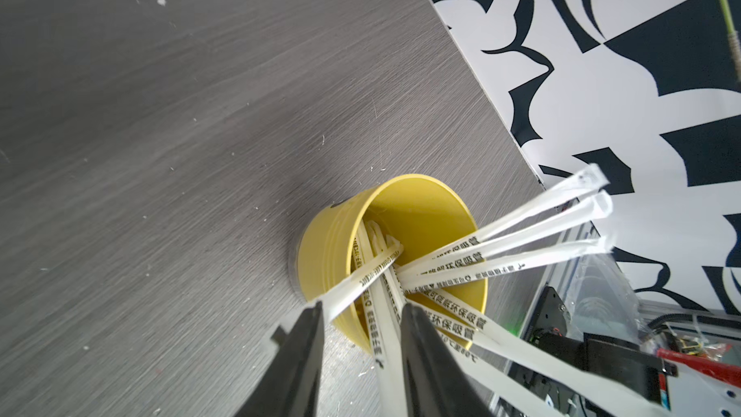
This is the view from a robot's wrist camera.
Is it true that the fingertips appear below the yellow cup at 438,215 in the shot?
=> yes
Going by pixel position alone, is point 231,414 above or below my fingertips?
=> below
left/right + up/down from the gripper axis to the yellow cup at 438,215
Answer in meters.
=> right: 0.067 m, then down: 0.046 m
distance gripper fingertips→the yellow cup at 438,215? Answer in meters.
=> about 0.147 m
